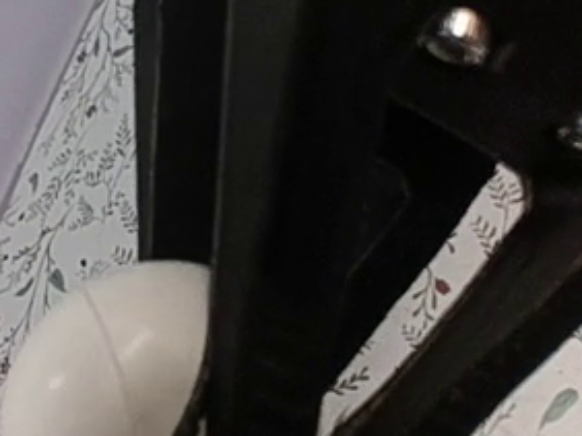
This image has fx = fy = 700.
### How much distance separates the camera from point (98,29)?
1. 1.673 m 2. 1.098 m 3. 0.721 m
3

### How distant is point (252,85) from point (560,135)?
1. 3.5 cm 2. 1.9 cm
1

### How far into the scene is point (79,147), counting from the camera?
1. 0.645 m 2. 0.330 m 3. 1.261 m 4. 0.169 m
1

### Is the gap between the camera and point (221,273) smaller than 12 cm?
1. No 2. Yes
2

